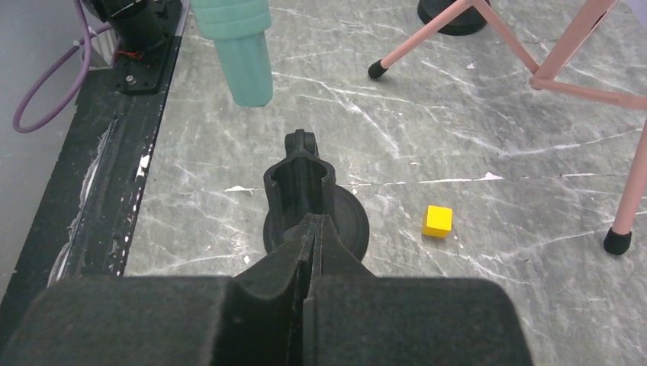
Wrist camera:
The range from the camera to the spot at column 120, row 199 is 39.3 cm.
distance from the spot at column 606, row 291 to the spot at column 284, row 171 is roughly 35.6 cm
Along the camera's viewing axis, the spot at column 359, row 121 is 43.3 cm out.
